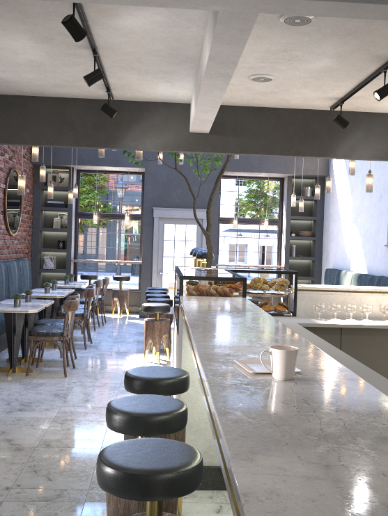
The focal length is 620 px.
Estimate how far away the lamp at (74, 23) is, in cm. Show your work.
Opposite edges: (73, 3), (85, 37)
Real size ≈ 21.1 cm
Size in the image = √((85 − 73)² + (37 − 3)²) = 36 px
Depth = focal length × real size ÷ size in the image = 620 × 21.1 ÷ 36 = 363.4 cm
